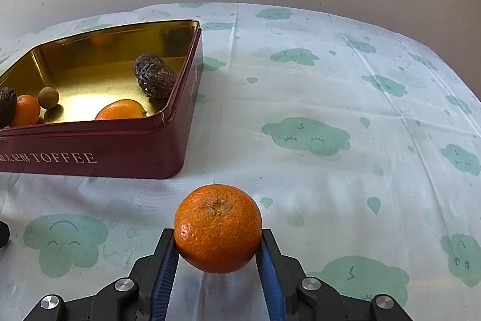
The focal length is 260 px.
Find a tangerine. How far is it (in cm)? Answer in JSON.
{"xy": [216, 221], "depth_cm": 10.3}
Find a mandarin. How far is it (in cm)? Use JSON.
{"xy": [27, 109], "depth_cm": 19.7}
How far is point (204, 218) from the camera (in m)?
0.104
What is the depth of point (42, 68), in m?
0.276
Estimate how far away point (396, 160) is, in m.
0.175
